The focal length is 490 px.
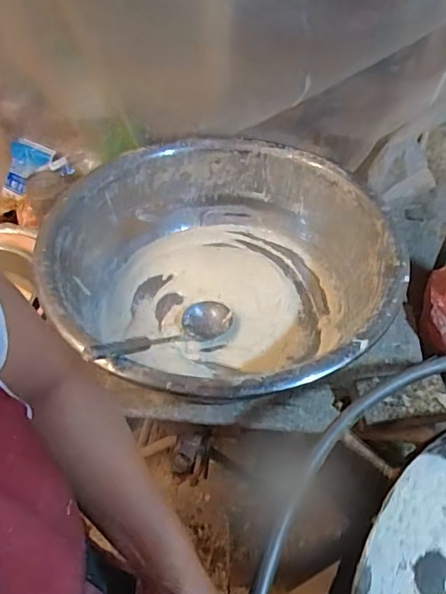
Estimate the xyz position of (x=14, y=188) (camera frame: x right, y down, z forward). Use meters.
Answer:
(-0.478, -0.248, 1.143)

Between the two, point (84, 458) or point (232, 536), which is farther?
point (232, 536)

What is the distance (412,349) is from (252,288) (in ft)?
1.060

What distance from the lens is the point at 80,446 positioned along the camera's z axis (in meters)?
0.412

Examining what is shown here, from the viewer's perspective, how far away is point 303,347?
0.893m

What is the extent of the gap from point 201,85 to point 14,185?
499 mm

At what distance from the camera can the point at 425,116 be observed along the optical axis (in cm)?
89.8

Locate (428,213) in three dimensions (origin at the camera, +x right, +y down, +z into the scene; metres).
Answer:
(0.471, -0.190, 1.105)

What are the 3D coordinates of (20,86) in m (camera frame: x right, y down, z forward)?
(-0.420, -0.438, 1.040)

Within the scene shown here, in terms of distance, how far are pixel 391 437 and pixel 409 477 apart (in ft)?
0.896

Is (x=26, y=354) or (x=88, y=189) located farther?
(x=88, y=189)

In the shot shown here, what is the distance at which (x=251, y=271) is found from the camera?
40.06 inches

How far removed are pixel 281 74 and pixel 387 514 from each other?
72.7 centimetres

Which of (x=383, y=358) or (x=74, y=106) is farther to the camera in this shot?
(x=74, y=106)

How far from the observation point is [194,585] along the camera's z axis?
0.405 m

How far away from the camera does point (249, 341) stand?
0.891 m

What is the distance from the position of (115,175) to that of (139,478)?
2.209ft

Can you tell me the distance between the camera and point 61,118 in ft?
3.493

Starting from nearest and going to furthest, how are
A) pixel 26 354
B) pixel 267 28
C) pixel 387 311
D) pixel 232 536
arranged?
pixel 26 354 < pixel 387 311 < pixel 267 28 < pixel 232 536

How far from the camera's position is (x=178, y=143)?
1.005 meters

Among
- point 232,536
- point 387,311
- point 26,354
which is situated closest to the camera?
point 26,354

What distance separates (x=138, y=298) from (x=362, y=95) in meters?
0.625

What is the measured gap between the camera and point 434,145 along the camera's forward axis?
39.20 inches
